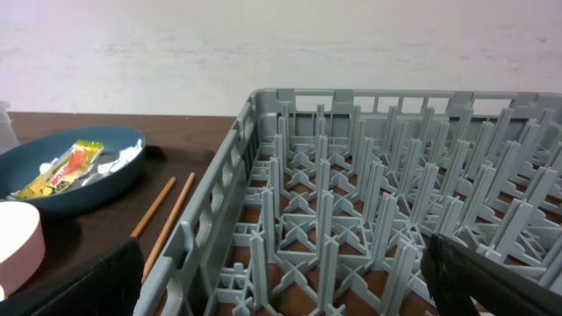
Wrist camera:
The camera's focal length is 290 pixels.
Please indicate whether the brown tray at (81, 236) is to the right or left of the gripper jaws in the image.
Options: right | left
left

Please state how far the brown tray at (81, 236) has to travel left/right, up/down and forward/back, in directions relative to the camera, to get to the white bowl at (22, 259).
7 millimeters left, then 2 millimeters down, then 67 millimeters back.

